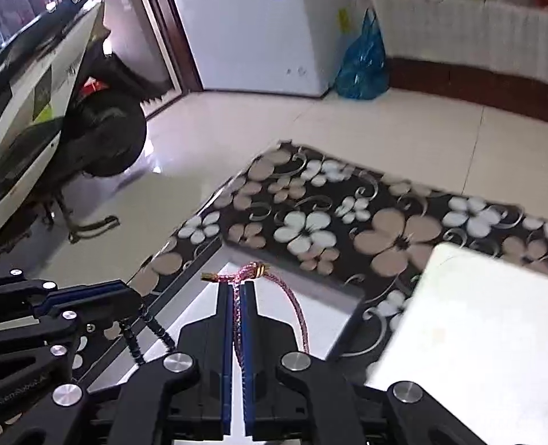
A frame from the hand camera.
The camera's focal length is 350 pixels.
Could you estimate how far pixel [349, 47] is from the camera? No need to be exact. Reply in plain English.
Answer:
Pixel [349, 47] appears at a camera distance of 1.7 m.
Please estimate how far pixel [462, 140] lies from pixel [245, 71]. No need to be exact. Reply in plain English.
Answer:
From pixel [462, 140] to pixel [245, 71] it is 1.1 m.
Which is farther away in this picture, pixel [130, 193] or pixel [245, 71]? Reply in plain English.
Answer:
Depth comparison of pixel [130, 193] and pixel [245, 71]: the farther is pixel [245, 71].
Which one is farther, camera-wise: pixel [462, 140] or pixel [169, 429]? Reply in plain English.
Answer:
Between pixel [462, 140] and pixel [169, 429], the greater distance from the camera belongs to pixel [462, 140].
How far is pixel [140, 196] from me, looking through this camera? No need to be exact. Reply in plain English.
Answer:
The estimated depth of pixel [140, 196] from the camera is 1.3 m.
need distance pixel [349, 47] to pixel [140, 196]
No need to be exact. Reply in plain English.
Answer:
As the crow flies, pixel [349, 47] to pixel [140, 196] is 1.3 m.
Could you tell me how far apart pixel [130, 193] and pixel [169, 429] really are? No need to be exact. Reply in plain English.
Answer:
From pixel [130, 193] to pixel [169, 429] it is 1.4 m.
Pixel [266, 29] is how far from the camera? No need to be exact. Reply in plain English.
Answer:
The depth of pixel [266, 29] is 1.5 m.
